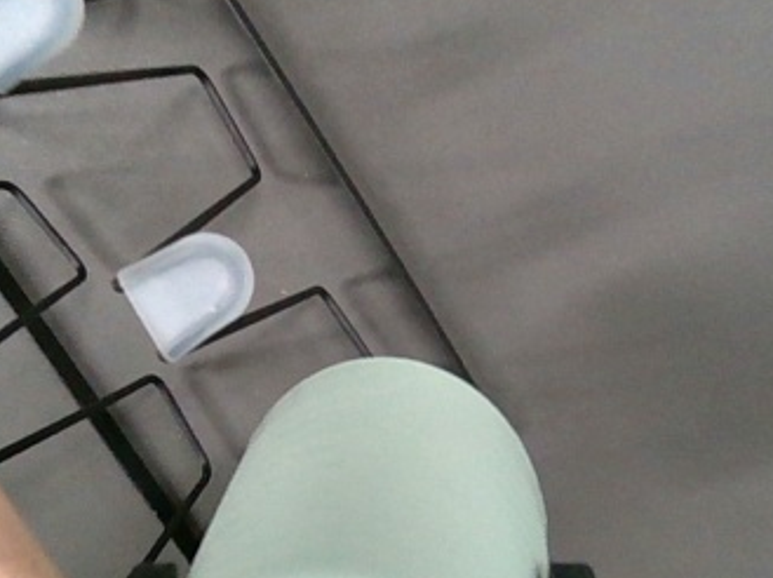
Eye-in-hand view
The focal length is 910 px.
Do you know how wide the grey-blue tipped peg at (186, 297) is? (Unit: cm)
2.7 centimeters
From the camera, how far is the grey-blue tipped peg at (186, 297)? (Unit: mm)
185 millimeters
